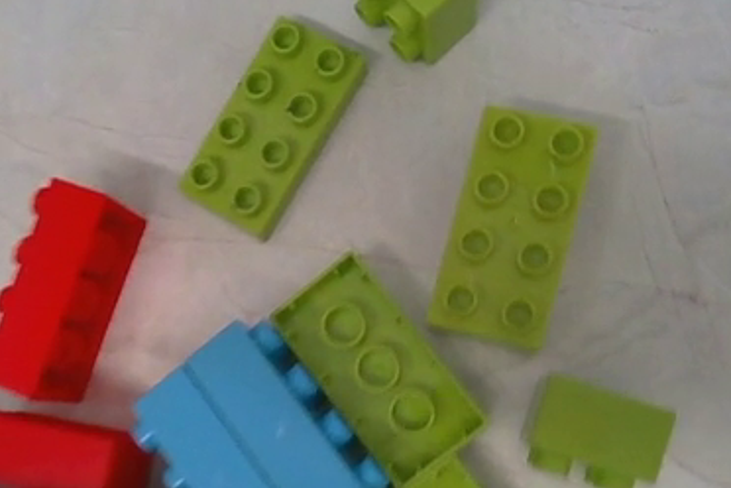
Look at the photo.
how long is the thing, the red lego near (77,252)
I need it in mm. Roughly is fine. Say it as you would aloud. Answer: Sixty-two millimetres
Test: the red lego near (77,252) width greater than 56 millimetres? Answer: No
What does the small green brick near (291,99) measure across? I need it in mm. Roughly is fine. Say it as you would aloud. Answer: Thirty-three millimetres
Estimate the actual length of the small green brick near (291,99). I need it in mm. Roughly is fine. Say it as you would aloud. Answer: Sixty-four millimetres
